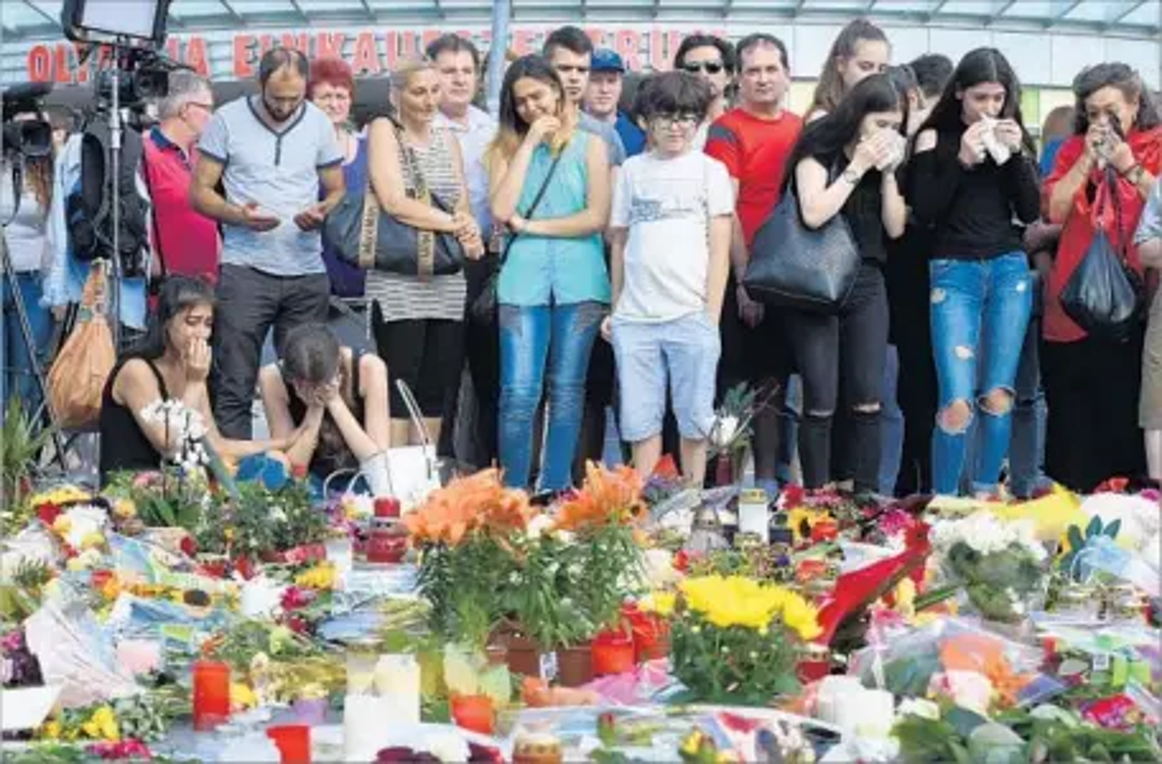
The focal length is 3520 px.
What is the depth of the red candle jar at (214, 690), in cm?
533.2
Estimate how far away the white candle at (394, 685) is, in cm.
511.1
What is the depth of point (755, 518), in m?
7.838
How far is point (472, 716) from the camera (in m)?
4.984
